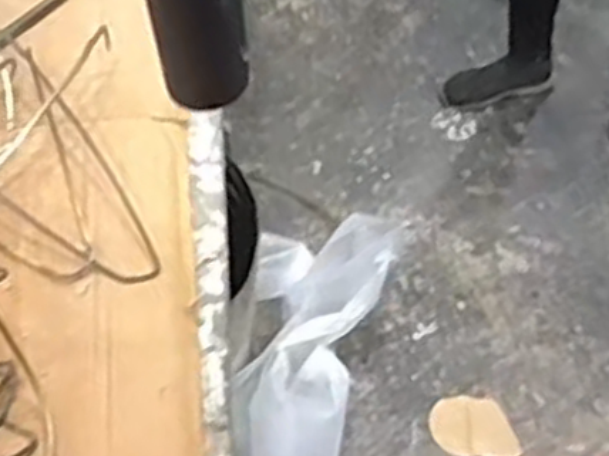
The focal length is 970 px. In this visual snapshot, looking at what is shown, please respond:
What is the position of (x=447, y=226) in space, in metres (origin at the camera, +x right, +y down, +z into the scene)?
(0.294, -0.003, 2.015)

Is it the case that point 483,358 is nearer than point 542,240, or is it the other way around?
point 483,358

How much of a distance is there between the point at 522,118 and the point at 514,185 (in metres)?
0.22

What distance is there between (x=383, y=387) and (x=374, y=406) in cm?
4.9

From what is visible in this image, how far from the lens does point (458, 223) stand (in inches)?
79.69

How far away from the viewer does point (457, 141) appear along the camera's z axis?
2.16m

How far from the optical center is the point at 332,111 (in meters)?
2.19

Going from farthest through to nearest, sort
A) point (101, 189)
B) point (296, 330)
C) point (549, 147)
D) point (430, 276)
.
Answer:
1. point (549, 147)
2. point (430, 276)
3. point (296, 330)
4. point (101, 189)

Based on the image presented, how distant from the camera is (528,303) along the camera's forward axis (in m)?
1.91

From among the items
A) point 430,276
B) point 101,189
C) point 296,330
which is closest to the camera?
point 101,189

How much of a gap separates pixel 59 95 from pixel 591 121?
1.48 metres

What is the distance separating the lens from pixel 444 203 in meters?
2.04

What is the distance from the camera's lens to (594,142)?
88.78 inches

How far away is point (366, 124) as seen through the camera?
2186mm

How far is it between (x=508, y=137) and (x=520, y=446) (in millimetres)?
775

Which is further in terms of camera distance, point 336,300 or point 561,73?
point 561,73

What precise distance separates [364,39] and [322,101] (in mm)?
269

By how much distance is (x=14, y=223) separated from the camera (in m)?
1.08

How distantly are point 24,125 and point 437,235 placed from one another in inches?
40.59

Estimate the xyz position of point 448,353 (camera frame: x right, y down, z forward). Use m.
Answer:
(0.269, 0.234, 1.818)

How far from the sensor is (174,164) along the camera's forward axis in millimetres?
1178

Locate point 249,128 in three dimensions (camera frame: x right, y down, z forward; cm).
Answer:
(-12.2, -22.1, 216.7)
